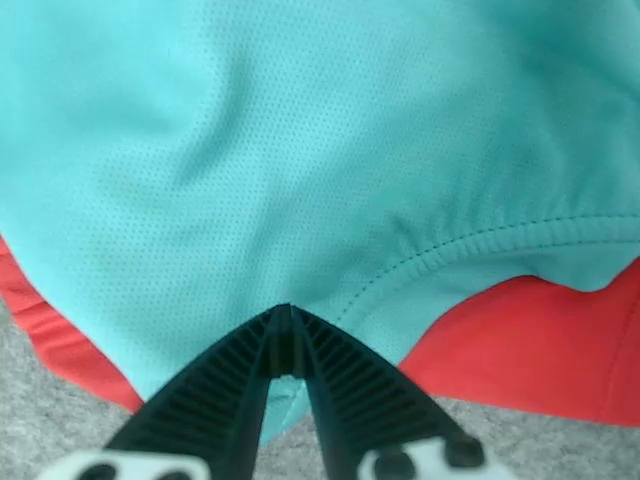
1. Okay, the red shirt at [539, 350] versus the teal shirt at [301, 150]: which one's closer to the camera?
the teal shirt
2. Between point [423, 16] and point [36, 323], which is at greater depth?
point [36, 323]
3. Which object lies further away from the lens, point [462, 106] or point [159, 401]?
point [462, 106]
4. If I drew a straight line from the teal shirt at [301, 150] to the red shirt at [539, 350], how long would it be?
10.7 cm
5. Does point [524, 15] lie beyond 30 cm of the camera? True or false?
false
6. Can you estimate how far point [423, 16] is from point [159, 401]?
11.0 cm
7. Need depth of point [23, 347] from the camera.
17.1 cm
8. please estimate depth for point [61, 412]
17.9 cm
